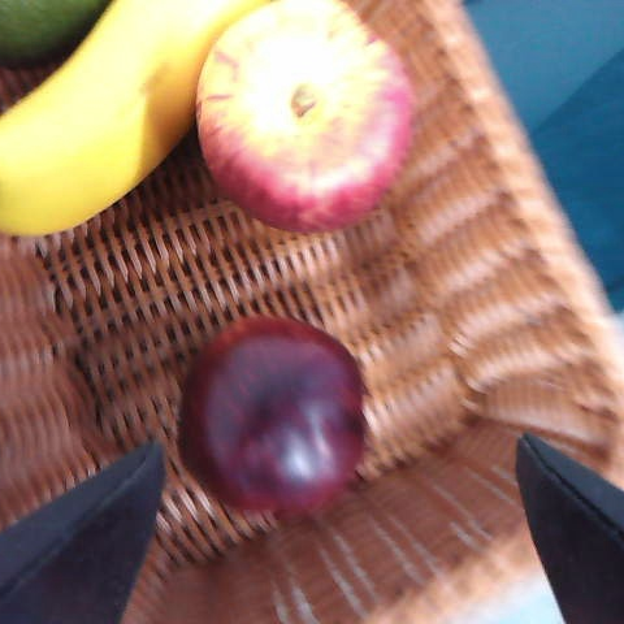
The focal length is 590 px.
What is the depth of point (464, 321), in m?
0.225
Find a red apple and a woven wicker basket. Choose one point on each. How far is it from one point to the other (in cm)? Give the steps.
Red apple: at (304, 96), depth ≈ 17.1 cm
Woven wicker basket: at (60, 341), depth ≈ 20.4 cm
Difference across the image ≈ 11.3 cm
Depth difference = 20.4 - 17.1 = 3.3 cm
Distance = √(difference across the image² + depth difference²) = √(11.3² + 3.3²) = 11.8 cm
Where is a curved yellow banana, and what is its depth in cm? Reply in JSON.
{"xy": [79, 142], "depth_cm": 17.3}
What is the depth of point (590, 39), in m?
0.276
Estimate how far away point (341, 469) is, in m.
0.168
